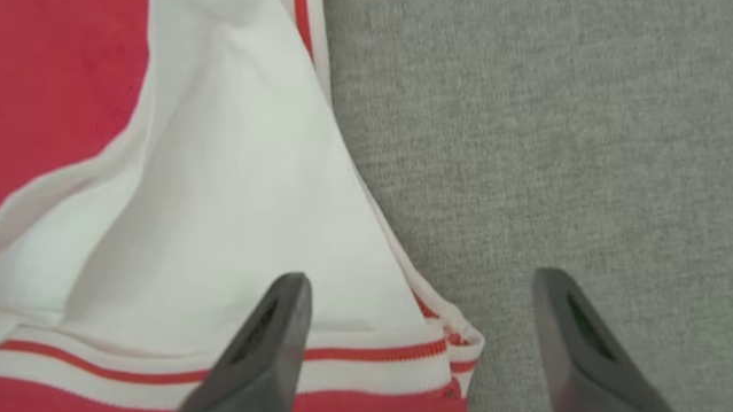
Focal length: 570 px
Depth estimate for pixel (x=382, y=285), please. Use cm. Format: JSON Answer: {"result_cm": 14.4}
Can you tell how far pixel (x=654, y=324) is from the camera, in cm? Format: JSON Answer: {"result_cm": 15.1}
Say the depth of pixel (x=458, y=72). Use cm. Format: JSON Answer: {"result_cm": 16.5}
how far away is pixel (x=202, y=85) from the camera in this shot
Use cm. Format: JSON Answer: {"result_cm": 15.3}
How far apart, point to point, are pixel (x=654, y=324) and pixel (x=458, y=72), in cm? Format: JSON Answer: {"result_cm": 9.0}
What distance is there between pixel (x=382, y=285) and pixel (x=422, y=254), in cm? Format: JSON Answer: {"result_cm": 2.2}
